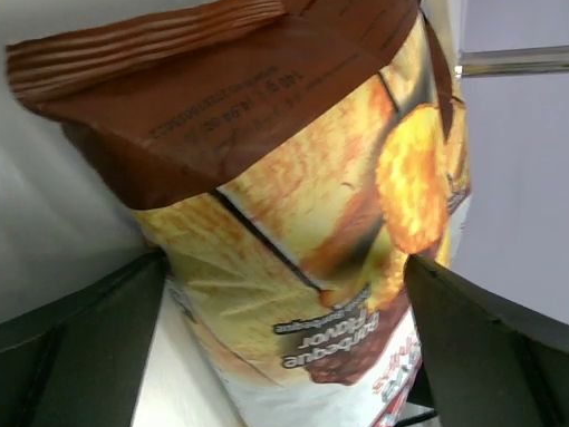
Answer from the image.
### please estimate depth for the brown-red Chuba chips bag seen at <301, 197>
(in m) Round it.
Approx. 0.11 meters.

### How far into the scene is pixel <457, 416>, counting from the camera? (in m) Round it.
Approx. 0.11 meters.

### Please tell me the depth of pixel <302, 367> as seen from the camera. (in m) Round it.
Approx. 0.15 meters.

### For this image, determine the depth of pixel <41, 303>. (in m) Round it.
Approx. 0.12 meters.

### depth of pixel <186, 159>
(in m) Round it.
Approx. 0.10 meters.

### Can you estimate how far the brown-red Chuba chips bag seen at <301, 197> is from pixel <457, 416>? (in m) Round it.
Approx. 0.07 meters.

